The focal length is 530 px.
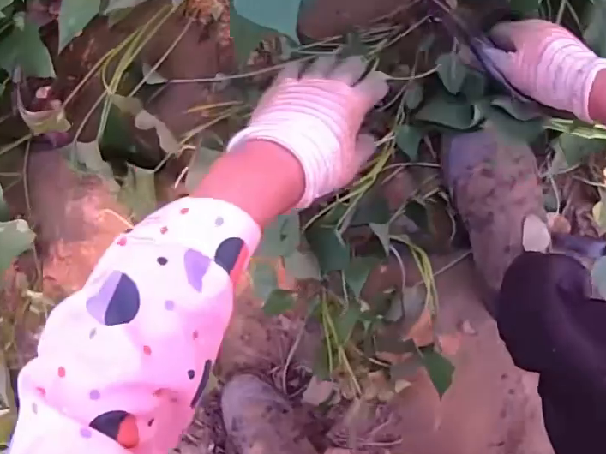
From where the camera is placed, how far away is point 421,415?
0.667 metres

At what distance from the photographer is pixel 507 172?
1.627 feet

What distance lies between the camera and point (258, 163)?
336mm

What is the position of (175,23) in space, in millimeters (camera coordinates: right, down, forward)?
(-148, -232, 555)

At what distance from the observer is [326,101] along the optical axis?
0.374 metres

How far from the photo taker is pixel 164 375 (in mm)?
263

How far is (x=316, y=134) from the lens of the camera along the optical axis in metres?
0.358

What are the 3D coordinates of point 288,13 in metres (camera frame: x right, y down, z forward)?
(-0.015, -0.153, 0.356)

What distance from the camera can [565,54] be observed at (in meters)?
0.377

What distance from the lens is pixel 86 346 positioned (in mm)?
252

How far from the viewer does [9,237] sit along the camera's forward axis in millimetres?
476
